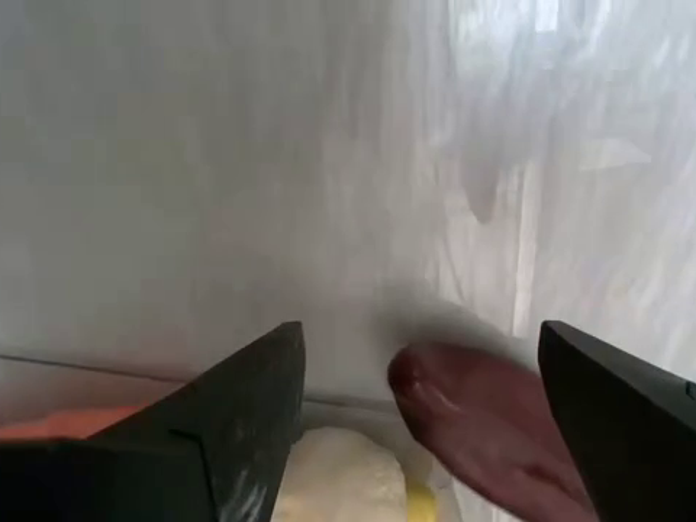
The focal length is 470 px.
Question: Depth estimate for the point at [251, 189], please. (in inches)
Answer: 4.7 inches

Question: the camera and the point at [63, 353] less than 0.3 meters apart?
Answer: yes

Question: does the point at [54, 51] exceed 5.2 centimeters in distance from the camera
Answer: yes

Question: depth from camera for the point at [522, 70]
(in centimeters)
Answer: 10.3 centimeters

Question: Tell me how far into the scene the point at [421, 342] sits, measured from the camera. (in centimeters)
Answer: 13.4 centimeters

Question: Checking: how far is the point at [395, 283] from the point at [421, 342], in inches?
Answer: 0.7 inches

